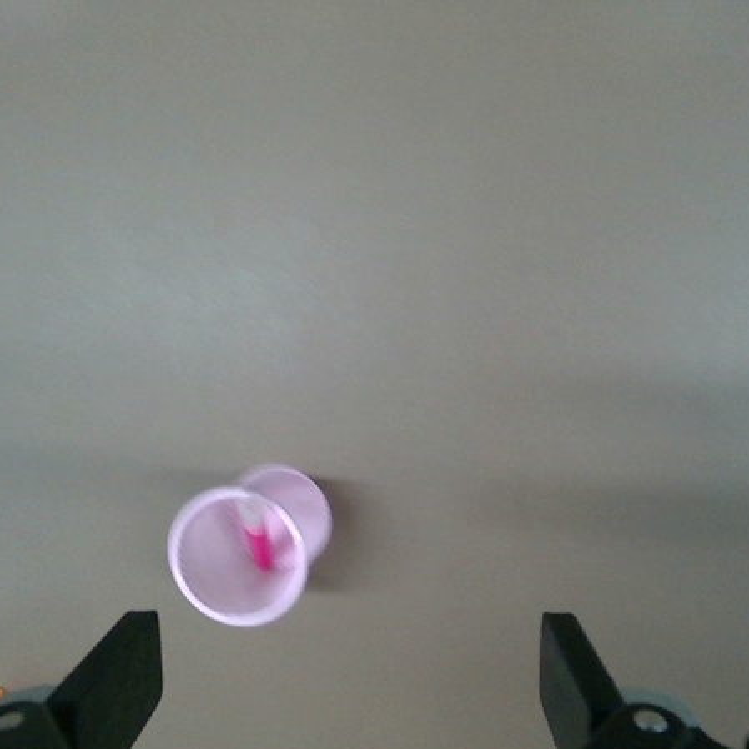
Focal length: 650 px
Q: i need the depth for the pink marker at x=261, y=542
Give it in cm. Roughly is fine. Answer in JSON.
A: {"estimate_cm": 48}
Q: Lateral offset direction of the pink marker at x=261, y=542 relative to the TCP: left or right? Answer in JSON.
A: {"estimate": "left"}
